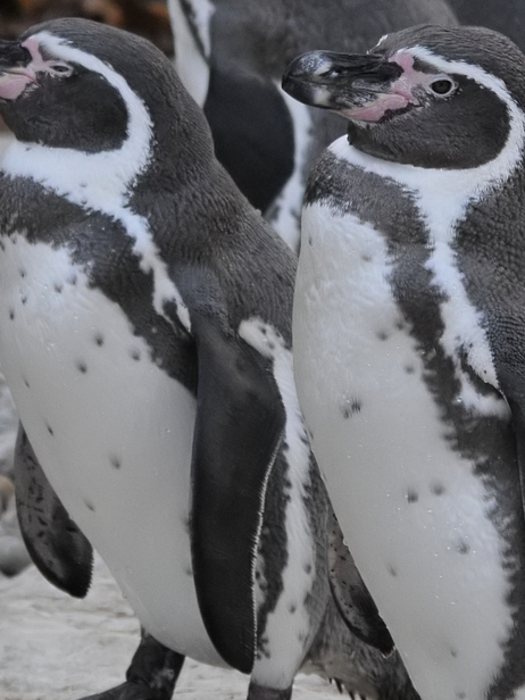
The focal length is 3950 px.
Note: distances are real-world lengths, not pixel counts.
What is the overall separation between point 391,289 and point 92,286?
0.74 m

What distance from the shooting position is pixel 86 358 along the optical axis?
555 centimetres

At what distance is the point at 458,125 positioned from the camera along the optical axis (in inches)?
196

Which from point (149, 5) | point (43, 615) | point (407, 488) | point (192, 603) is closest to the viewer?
point (407, 488)

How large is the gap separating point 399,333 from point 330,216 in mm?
193

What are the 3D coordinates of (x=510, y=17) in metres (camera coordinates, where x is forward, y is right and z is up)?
(8.79, 0.55, 0.74)

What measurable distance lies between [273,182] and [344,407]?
2.95 m

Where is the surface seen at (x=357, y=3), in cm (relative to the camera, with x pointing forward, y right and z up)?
(790, 19, 69)

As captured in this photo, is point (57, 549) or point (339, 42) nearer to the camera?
point (57, 549)

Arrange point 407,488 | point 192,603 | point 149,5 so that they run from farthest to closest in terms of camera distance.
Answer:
1. point 149,5
2. point 192,603
3. point 407,488

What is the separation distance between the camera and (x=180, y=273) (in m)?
5.57

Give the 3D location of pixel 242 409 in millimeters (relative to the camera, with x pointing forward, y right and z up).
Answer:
(5414, -27, -82)

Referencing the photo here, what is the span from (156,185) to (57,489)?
0.57 m

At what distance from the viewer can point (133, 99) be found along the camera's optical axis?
18.5 ft

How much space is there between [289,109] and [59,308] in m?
2.43

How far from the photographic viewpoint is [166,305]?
5.55 metres

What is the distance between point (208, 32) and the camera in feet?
26.7

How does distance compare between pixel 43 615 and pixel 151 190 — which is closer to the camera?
pixel 151 190

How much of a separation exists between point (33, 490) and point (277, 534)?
0.67m

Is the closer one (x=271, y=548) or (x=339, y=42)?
(x=271, y=548)

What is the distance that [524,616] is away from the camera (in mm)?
4960

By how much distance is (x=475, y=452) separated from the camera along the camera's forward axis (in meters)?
4.92

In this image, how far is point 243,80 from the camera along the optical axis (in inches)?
311
